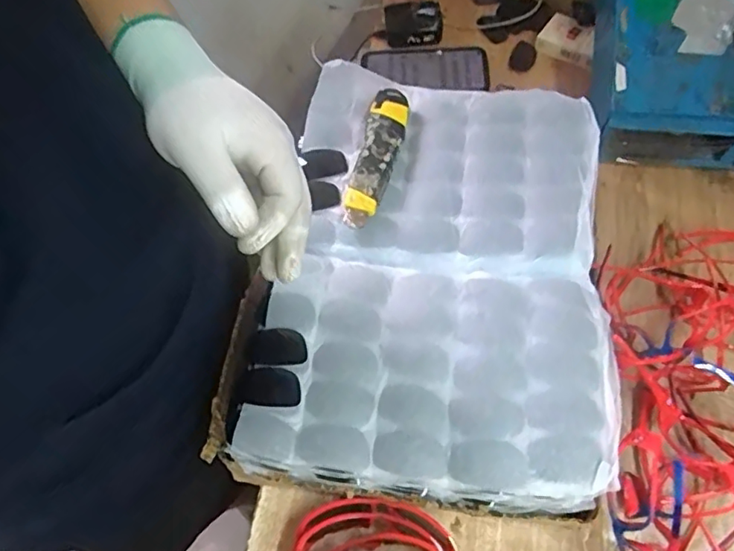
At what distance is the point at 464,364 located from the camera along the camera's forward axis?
44.7 cm

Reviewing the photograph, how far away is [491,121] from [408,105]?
84 mm

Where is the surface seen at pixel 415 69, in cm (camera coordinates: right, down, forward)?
(6.2, -26.8, 74.0)

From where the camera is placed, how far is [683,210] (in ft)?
2.141

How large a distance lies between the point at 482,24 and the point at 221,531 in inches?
43.98

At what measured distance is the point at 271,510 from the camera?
50.4 cm

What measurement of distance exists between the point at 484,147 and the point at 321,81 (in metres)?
0.171

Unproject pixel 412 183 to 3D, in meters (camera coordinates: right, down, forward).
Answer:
(0.043, -0.088, 0.545)

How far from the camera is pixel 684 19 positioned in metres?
0.593

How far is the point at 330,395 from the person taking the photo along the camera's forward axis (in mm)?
452

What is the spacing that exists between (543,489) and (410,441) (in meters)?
0.099

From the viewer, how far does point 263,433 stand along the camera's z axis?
0.435 m

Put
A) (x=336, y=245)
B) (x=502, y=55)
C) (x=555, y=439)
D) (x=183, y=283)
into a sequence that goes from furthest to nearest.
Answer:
(x=502, y=55), (x=336, y=245), (x=555, y=439), (x=183, y=283)

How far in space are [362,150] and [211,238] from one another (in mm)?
212

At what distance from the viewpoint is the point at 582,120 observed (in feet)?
1.749

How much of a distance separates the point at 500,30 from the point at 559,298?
452 mm

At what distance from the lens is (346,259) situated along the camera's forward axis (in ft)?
1.721

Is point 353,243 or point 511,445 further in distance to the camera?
point 353,243

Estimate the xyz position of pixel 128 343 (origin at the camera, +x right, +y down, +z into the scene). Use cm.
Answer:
(-14.6, 4.2, 34.9)

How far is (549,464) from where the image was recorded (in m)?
0.405

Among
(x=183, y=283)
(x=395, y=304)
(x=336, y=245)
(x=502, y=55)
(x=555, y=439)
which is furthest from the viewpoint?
(x=502, y=55)

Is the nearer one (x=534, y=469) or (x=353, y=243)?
(x=534, y=469)

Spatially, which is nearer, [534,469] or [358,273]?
[534,469]
